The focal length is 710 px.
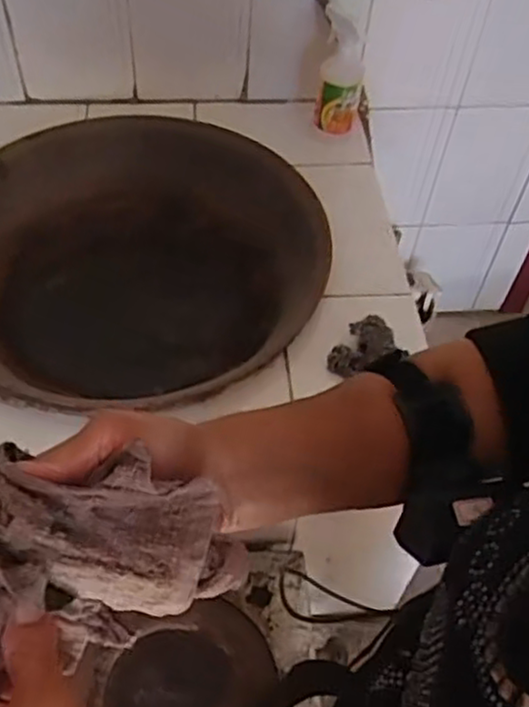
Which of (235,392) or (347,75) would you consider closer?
(235,392)

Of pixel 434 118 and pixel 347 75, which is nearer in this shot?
pixel 347 75

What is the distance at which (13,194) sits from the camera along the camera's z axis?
1152mm

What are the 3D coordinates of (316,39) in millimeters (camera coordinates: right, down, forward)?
(87, -532, 1226)

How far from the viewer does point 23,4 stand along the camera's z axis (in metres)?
1.152

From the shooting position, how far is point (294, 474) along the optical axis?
1.196ft

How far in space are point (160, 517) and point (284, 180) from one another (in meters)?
0.896

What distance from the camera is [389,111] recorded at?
4.431 ft

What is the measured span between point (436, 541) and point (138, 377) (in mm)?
762

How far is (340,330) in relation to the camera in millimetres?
994

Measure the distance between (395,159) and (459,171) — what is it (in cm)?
15.5

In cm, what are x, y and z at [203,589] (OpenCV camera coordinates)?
(-2.9, 11.0, 33.0)

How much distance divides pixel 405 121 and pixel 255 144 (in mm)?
354

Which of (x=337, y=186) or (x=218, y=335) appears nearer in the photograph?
(x=218, y=335)

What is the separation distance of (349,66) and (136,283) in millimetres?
483

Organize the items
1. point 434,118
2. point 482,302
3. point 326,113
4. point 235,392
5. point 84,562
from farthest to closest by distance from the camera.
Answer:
point 482,302 > point 434,118 > point 326,113 > point 235,392 > point 84,562

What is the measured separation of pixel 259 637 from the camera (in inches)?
34.30

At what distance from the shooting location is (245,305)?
3.684 ft

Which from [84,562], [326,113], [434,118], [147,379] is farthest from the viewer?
[434,118]

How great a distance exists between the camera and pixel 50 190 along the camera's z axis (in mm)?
1177

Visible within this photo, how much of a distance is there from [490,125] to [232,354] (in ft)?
2.466

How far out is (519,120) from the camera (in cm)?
143.8

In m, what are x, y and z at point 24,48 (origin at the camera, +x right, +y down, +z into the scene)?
(-0.414, -0.525, 1.216)
